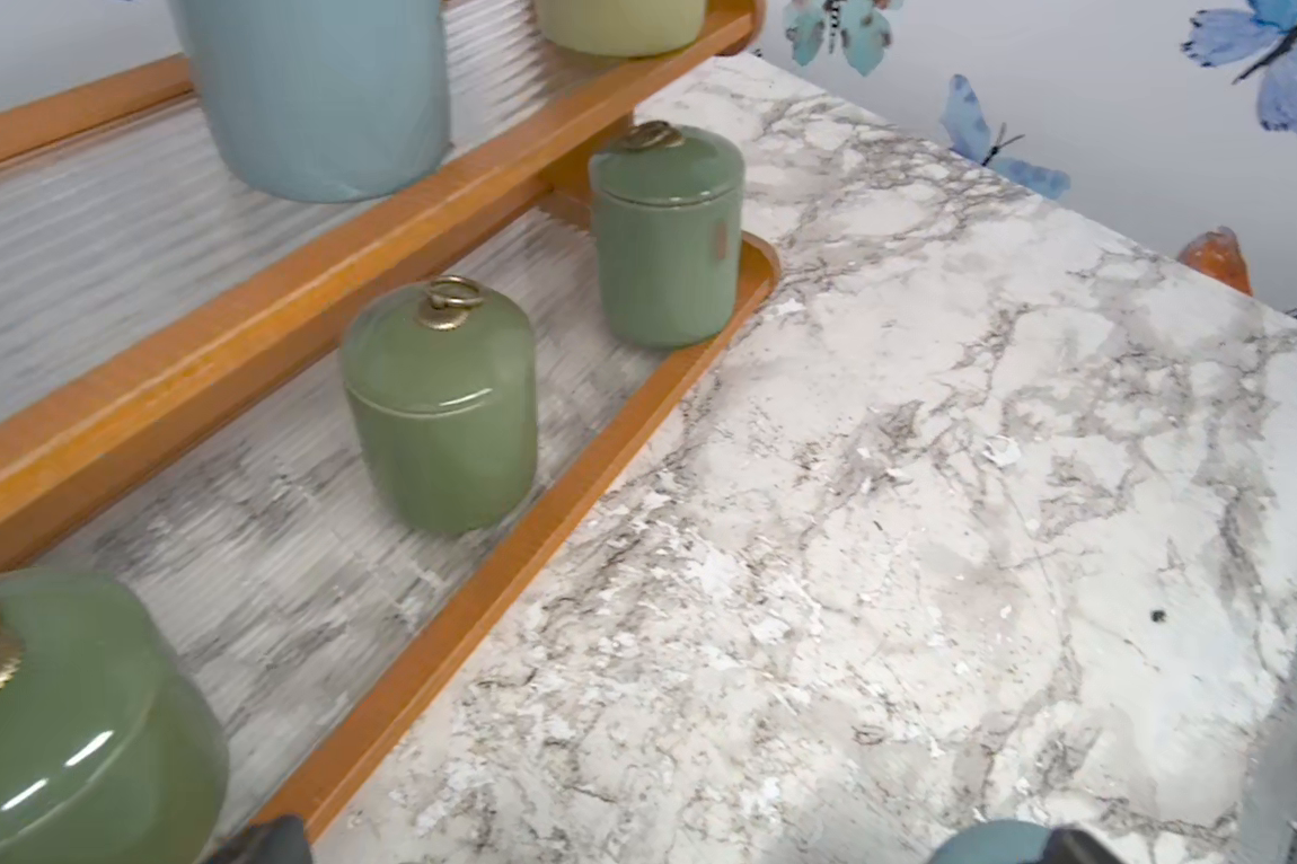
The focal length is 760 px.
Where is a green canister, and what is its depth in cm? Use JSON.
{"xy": [439, 349], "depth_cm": 28.5}
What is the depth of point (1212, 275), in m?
0.636
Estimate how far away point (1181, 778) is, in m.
0.312
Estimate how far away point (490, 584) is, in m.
0.309
